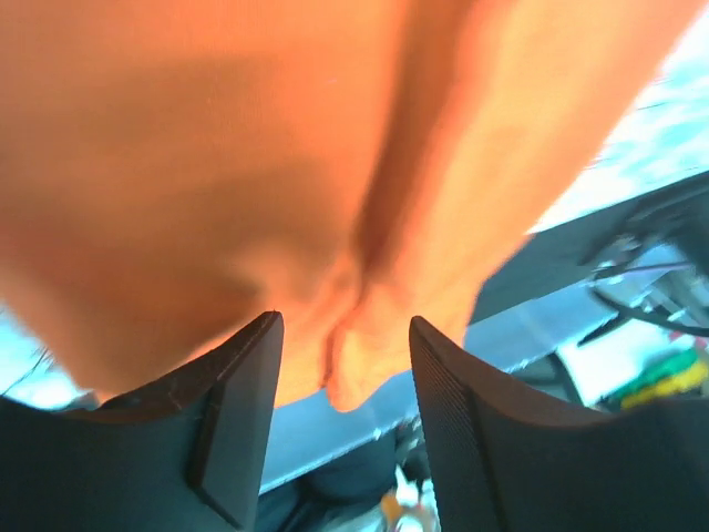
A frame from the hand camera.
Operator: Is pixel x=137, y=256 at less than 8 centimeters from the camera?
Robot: No
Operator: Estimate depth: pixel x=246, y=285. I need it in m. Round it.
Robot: 0.16 meters
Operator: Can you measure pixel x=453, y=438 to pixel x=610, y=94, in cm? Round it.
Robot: 15 centimeters
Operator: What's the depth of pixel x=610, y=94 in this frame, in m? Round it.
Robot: 0.16 meters
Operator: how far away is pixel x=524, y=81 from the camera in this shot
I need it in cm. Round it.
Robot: 13 centimeters
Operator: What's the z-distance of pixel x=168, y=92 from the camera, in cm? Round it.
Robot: 9 centimeters
